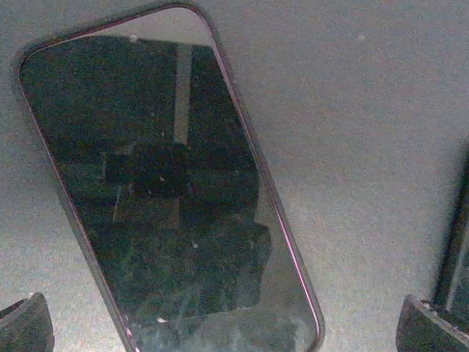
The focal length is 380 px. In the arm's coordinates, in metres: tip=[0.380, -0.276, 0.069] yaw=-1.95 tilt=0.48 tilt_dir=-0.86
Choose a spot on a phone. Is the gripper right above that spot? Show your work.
Phone: at (173, 205)
Where the gripper would land: (193, 271)
Gap right in the picture ≈ -0.008 m
Gap up in the picture ≈ 0.025 m
Picture right, in the arm's axes = (cos(yaw), sin(yaw)) = (cos(-1.95), sin(-1.95)) = (-0.370, -0.929)
Picture up, in the arm's axes = (-sin(yaw), cos(yaw)) = (0.929, -0.370)
Move = gap right × picture right + gap up × picture up = -0.008 × (-0.370, -0.929) + 0.025 × (0.929, -0.370) = (0.026, -0.002) m
New position = tip + move = (0.380, -0.276) + (0.026, -0.002) = (0.406, -0.278) m
Distance to move = √(0.026² + (-0.002)²) = 0.026 m
Lined up (within 0.02 m)? 0.026 ≥ 0.02, so no
